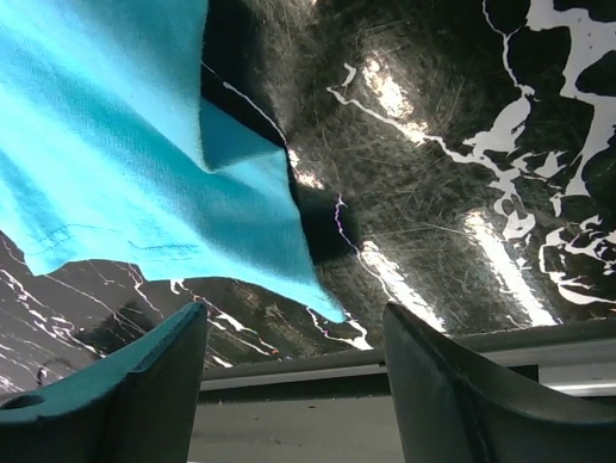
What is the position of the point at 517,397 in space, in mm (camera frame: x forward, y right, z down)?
(75, 34, 27)

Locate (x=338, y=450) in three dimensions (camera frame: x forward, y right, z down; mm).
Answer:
(337, 23, 162)

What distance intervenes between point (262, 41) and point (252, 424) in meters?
0.30

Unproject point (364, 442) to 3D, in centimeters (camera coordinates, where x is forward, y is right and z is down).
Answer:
(31.1, 3.8, 14.3)

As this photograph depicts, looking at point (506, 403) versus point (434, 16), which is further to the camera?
point (434, 16)

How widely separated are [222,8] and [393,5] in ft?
0.14

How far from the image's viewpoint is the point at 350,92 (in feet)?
0.43

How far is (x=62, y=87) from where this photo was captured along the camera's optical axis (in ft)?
0.49

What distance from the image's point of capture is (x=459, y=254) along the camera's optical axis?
0.16m

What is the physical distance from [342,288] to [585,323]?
0.308 ft

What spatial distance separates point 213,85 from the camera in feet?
0.46

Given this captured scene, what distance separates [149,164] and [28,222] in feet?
0.30

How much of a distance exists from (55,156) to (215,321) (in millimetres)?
116

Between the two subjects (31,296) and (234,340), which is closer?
(234,340)

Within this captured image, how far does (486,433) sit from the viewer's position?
0.07 metres

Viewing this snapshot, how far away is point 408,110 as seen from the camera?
0.423 ft

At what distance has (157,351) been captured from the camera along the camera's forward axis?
0.333 feet

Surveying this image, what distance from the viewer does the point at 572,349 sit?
0.20m

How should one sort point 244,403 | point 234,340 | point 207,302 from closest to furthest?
point 207,302 < point 234,340 < point 244,403

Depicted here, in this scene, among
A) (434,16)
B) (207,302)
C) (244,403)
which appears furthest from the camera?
(244,403)

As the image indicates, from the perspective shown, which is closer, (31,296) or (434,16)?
(434,16)

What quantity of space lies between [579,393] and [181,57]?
0.672 ft

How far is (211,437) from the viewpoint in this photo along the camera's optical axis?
414 millimetres
